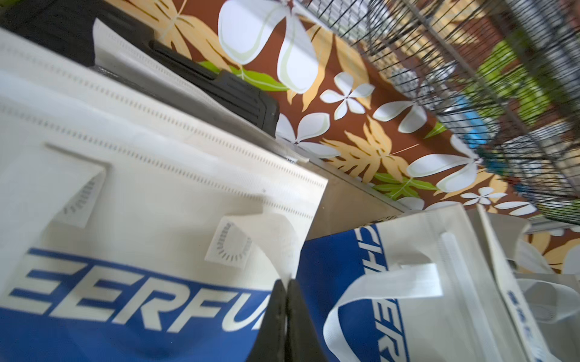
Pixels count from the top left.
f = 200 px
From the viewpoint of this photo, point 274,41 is 33.7 cm away.
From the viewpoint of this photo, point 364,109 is 41.2 cm away.
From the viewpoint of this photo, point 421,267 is 18.9 cm away.
